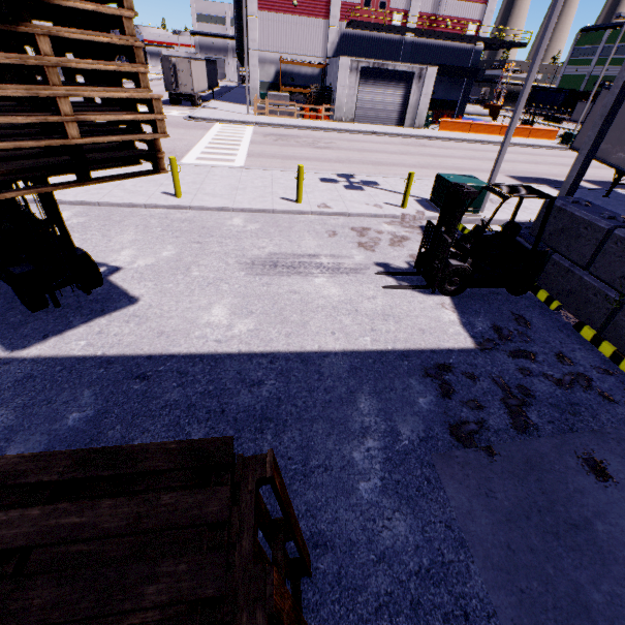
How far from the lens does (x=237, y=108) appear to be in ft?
111

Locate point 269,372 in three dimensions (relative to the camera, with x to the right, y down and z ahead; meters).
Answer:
(-0.66, 0.93, 5.09)

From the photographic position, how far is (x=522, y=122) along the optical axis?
39.1 m

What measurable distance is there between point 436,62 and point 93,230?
42.1 metres

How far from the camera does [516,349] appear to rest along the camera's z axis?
5.97m

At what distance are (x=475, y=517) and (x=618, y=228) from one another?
20.2ft

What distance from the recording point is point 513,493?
3676 millimetres

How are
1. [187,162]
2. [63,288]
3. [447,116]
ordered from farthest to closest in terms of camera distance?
[447,116]
[187,162]
[63,288]

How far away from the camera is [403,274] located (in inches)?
309

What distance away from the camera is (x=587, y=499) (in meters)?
3.56

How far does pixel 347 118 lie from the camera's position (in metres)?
31.7

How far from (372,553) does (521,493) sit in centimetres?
187

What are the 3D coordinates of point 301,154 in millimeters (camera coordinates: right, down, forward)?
(-643, -9142, 19371)

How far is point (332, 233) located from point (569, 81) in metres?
96.7

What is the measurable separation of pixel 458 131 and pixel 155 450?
130 feet

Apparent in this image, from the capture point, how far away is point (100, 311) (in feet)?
19.7

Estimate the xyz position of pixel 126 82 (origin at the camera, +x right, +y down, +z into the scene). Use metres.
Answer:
(-28.85, -35.75, 52.76)

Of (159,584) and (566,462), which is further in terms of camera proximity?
(566,462)

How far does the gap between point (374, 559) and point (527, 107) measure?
103m

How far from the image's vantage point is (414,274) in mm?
7881

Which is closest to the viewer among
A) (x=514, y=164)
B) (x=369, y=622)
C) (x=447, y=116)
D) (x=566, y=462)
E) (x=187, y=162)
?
(x=369, y=622)

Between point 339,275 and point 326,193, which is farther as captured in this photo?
point 326,193

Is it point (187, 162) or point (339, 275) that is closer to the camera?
point (339, 275)
